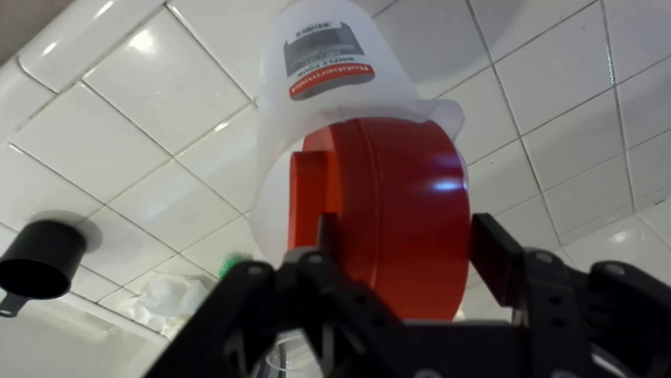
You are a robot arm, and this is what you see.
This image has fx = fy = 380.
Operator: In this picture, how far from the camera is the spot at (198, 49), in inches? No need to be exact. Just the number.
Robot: 14
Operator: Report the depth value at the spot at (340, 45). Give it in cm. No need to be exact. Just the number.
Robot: 23
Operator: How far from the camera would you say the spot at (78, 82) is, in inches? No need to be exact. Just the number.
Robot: 14
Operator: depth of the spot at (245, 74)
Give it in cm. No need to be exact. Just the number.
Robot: 37
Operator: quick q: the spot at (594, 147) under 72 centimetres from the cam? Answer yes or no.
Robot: Yes.
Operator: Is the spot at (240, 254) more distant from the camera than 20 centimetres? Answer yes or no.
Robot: Yes.
